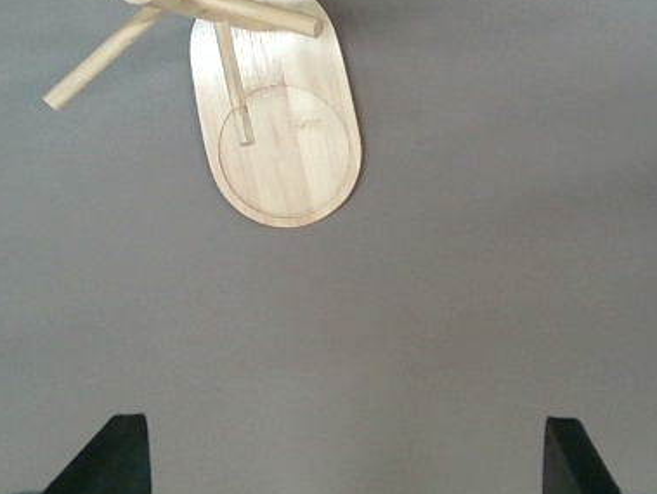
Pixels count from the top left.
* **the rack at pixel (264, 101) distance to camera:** 59.2 centimetres.
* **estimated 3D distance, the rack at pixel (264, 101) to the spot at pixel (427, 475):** 40.3 centimetres.
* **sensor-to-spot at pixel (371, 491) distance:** 69.6 centimetres.
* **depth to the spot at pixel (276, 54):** 58.1 centimetres.
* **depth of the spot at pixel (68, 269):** 66.0 centimetres.
